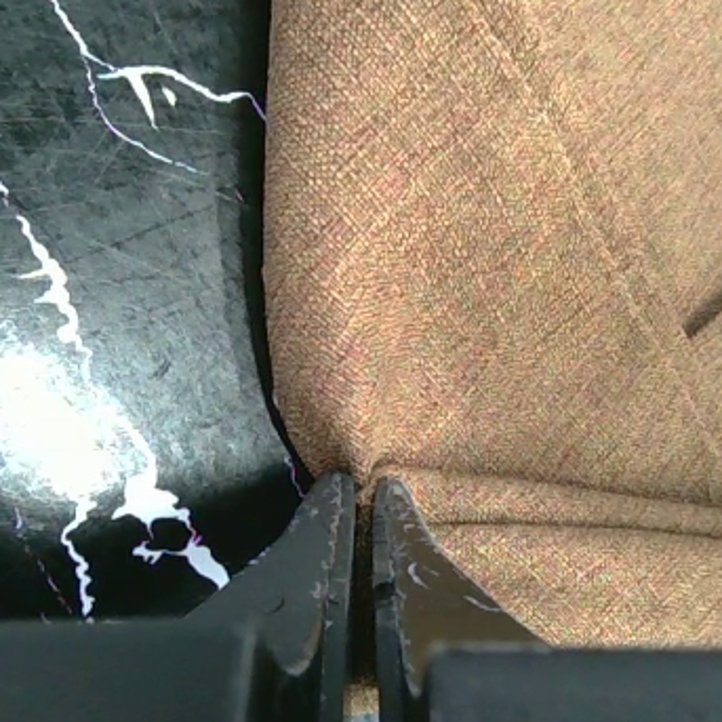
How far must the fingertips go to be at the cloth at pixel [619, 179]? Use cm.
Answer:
The fingertips are 10.2cm from the cloth at pixel [619, 179].
